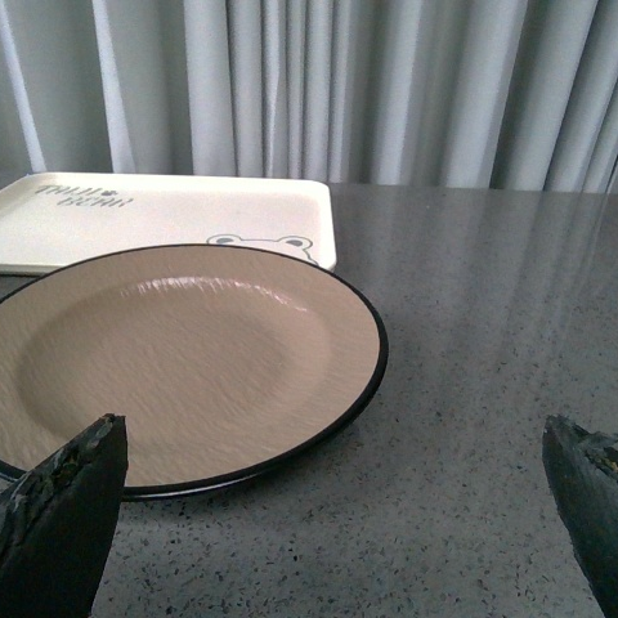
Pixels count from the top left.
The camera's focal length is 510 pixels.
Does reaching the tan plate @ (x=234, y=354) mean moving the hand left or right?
Easy: left.
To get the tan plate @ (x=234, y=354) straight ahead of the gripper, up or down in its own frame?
Move down.
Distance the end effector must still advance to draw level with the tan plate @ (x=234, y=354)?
Looks like 179 millimeters.
